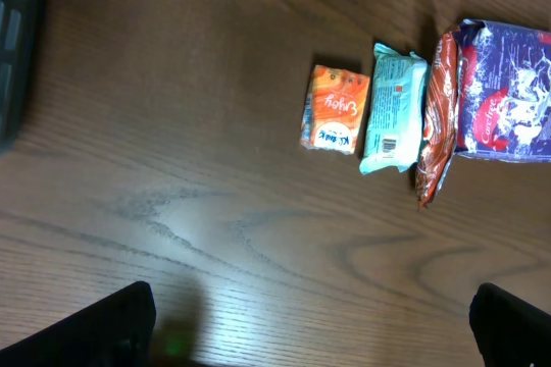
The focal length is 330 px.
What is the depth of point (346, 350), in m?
0.39
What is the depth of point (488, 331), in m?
0.09
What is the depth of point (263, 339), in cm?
36.1
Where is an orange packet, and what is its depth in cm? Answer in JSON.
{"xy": [337, 93], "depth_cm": 30.2}
